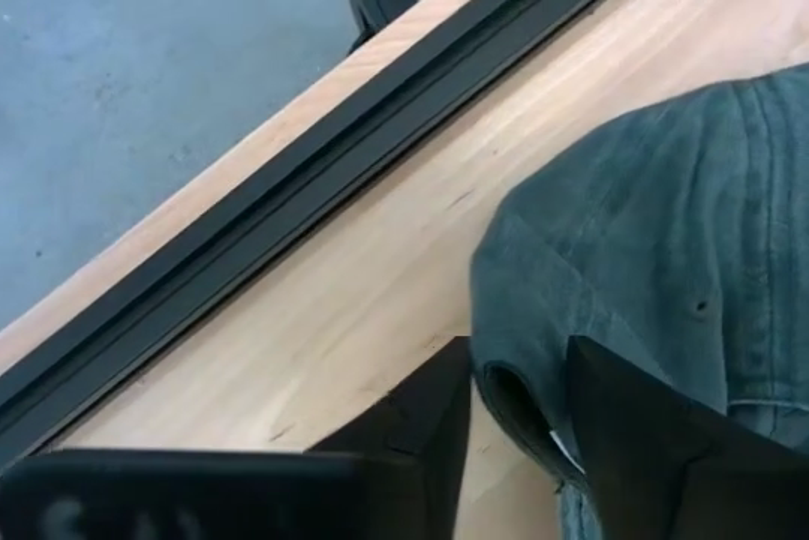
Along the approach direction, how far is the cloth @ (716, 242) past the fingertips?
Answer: Around 0.034m.
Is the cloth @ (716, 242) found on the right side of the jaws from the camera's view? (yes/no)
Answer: Yes.
